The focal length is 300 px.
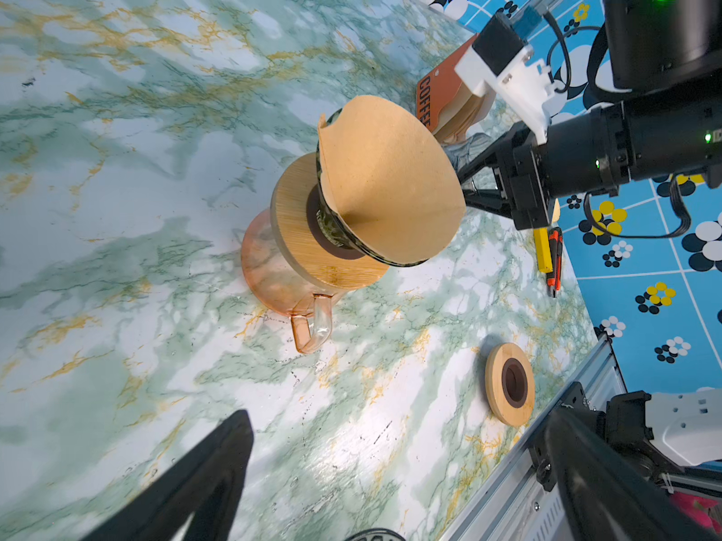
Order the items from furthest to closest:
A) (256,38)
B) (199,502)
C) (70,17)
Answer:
(256,38) > (70,17) > (199,502)

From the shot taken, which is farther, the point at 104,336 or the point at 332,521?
the point at 332,521

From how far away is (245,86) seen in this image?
12.44 inches

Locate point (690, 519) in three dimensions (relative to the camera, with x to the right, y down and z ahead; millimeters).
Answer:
(69, 49, 58)

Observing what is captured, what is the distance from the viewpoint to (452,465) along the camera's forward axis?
354mm

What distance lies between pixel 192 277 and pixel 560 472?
0.264 meters

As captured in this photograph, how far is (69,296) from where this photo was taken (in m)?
0.225

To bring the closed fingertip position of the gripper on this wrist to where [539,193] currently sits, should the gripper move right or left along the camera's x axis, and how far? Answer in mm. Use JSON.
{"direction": "right", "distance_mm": 127}

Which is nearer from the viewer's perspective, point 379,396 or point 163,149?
point 163,149

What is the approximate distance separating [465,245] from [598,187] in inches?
9.55

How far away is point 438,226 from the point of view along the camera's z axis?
0.189 m

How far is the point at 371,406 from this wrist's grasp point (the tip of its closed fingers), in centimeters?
23.6

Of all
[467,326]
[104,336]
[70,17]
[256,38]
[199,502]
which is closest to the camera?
[199,502]

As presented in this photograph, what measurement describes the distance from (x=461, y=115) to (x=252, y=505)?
1.521 ft

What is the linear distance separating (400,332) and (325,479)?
0.488 ft

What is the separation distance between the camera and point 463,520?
1.137 ft

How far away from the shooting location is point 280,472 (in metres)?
0.265

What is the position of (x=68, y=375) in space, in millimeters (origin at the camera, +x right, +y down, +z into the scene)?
(-179, 60, 218)

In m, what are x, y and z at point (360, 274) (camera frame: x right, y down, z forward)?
(0.002, 0.002, 0.222)

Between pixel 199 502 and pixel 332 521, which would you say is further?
pixel 332 521

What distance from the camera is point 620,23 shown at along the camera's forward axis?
15.1 centimetres

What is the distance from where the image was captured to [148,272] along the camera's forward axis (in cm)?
24.7

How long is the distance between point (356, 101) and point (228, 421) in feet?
0.484

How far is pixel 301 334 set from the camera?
259mm

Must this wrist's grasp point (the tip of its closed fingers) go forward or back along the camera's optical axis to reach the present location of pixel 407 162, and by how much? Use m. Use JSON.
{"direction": "forward", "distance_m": 0.105}

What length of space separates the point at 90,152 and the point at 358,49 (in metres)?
0.334

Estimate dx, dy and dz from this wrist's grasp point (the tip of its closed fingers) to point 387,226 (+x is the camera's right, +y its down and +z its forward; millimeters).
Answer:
(9, -75, 118)
